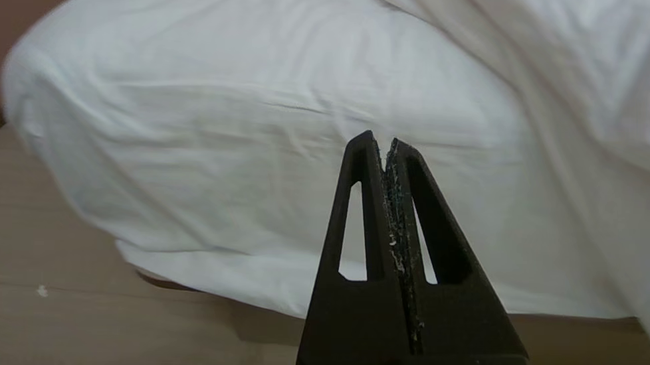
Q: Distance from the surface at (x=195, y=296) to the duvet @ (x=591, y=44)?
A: ~774mm
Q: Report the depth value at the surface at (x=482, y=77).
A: ~354mm
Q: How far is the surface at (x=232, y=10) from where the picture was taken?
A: ~434mm
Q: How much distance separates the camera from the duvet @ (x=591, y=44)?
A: ~267mm
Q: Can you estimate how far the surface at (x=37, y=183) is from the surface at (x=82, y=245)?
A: ~265mm
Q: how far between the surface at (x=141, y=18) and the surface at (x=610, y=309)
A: ~565mm
